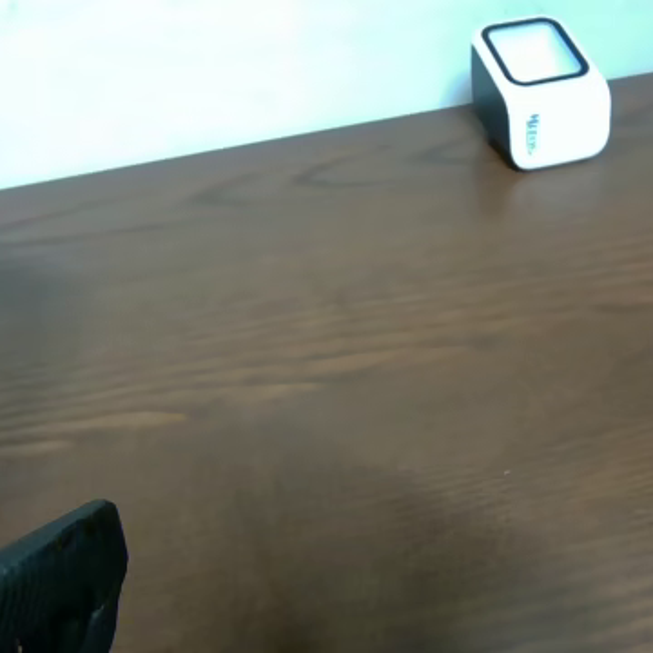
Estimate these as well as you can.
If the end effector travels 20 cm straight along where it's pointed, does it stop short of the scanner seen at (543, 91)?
Yes.

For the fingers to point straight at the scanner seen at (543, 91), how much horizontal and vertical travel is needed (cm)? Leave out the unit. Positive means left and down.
-10.7, -3.7

